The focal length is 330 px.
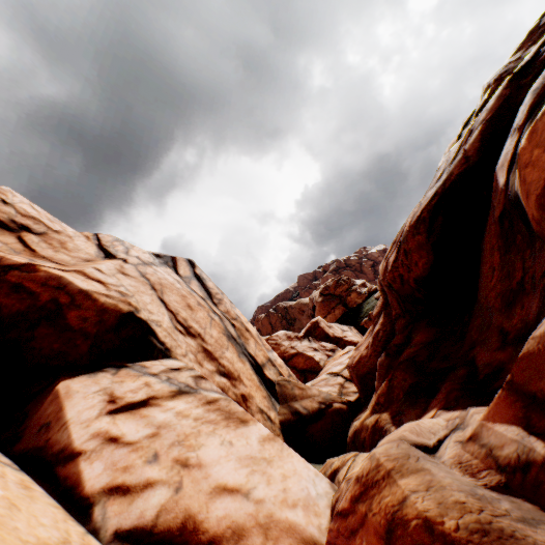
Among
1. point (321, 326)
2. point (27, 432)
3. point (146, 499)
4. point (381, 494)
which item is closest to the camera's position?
point (381, 494)

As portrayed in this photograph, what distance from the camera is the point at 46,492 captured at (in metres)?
5.65

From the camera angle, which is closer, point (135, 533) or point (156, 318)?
point (135, 533)

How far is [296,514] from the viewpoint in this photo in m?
5.60

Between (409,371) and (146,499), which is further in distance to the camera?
(409,371)

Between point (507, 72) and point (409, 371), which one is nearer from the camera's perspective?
point (409, 371)

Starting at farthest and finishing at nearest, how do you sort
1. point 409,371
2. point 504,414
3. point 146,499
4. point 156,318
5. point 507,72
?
point 507,72, point 156,318, point 409,371, point 146,499, point 504,414

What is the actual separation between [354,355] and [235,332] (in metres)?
6.31

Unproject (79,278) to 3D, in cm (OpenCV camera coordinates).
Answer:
(-630, 20, 1034)

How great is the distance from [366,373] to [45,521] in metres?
13.6

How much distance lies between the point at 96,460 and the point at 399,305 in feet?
34.8

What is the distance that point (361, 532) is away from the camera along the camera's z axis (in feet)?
11.8

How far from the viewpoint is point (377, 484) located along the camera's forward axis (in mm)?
3787

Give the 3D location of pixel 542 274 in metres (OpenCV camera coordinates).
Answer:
(4.12, 0.03, 5.41)

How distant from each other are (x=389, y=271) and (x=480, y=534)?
31.0 feet

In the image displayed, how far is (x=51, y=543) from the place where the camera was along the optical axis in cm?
370

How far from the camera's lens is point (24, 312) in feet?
29.6

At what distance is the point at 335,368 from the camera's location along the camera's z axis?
24009mm

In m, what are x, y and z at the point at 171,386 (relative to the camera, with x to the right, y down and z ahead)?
(-2.77, 3.12, 8.83)

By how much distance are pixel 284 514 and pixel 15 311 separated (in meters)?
8.85

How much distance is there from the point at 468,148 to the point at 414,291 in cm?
454

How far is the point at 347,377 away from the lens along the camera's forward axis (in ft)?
72.7

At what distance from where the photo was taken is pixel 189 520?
17.0 feet
